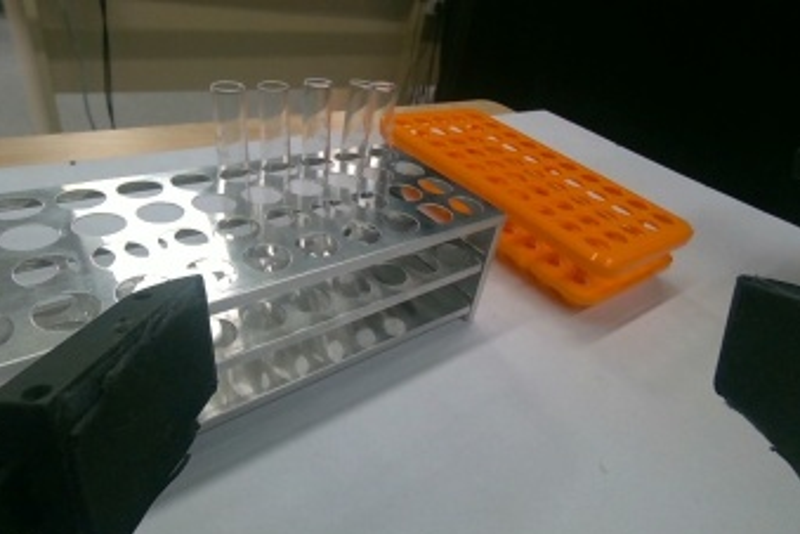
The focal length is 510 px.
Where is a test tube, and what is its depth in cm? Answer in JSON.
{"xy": [277, 114], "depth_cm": 25.4}
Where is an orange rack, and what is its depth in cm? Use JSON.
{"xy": [588, 237], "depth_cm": 32.9}
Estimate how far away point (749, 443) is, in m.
0.274
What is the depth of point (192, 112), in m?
1.558
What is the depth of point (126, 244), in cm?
19.4
